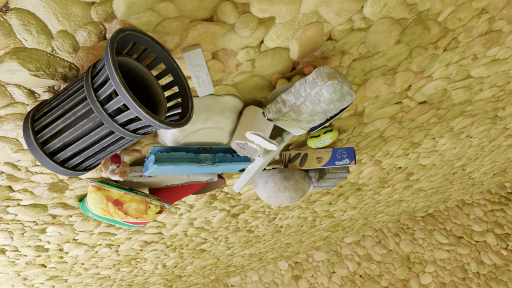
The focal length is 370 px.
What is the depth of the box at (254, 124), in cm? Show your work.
Edge pixels: (253, 105), (253, 158)
Real size ≈ 11.4 cm
Size in pixels = 158 - 105 = 53 px
Distance = focal length · real size / size in pixels = 370 · 11.4 / 53 = 79.6 cm
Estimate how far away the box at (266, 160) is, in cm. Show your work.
Edge pixels: (290, 132), (233, 190)
Real size ≈ 20.9 cm
Size in pixels = √((290 - 233)² + (190 - 132)²) = 81 px
Distance = focal length · real size / size in pixels = 370 · 20.9 / 81 = 95.5 cm
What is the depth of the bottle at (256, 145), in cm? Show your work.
Edge pixels: (245, 133), (245, 171)
Real size ≈ 9.7 cm
Size in pixels = 171 - 133 = 38 px
Distance = focal length · real size / size in pixels = 370 · 9.7 / 38 = 94.4 cm
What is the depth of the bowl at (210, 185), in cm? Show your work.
Edge pixels: (193, 194), (220, 174)
Real size ≈ 9.8 cm
Size in pixels = √((220 - 193)² + (194 - 174)²) = 34 px
Distance = focal length · real size / size in pixels = 370 · 9.8 / 34 = 106.6 cm
